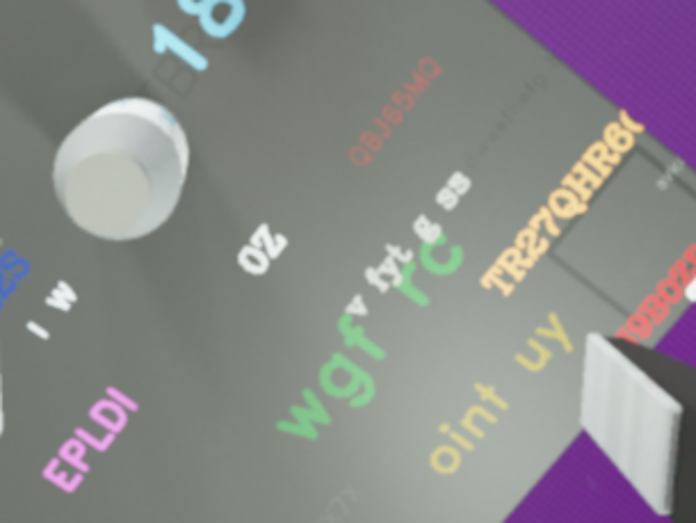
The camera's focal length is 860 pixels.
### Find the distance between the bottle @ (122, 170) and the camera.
Somewhere near 296 millimetres.

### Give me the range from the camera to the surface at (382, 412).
It's roughly 461 millimetres from the lens.

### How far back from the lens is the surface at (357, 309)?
444 millimetres.

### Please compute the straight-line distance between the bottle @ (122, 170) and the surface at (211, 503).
Somewhere around 229 millimetres.

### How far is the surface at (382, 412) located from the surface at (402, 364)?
Best guess: 28 millimetres.

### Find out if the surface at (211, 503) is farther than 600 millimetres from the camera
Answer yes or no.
no

